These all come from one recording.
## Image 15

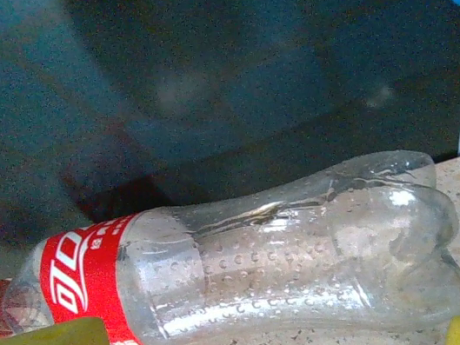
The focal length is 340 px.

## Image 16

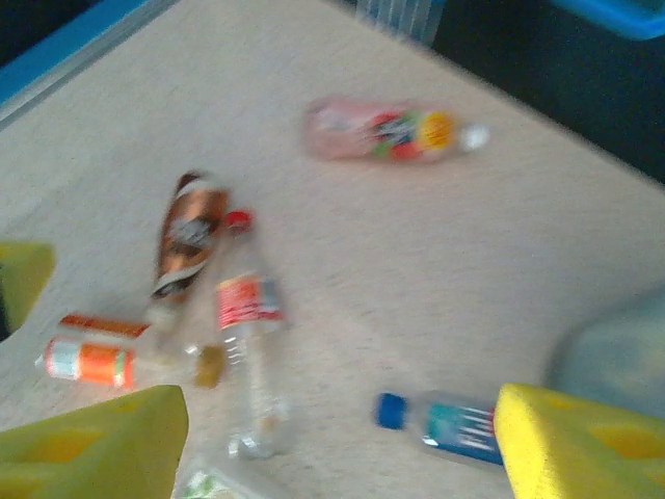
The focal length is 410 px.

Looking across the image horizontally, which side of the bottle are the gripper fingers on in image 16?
left
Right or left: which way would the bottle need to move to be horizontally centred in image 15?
left
